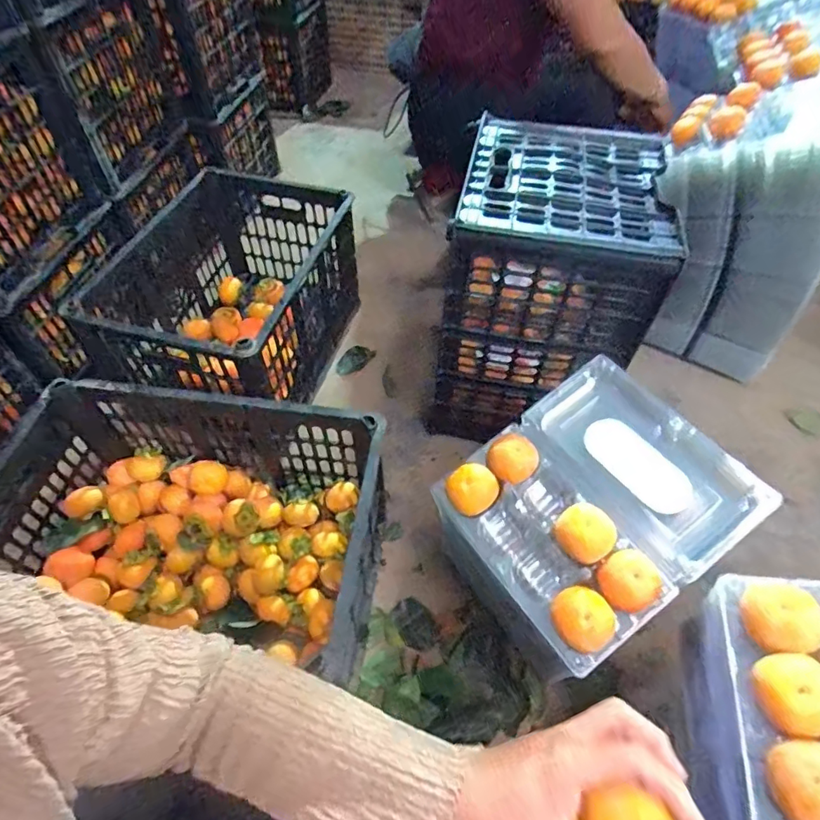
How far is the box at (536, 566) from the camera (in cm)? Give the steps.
Edges: (484, 605), (691, 423)
Real span: about 33.2 cm
Span in the image = sqrt((691 - 484)^2 + (605 - 423)^2) = 276 px
Focal length: about 500 px
Depth = focal length * real span / span in the image = 500 * 33.2 / 276 = 60.1 cm
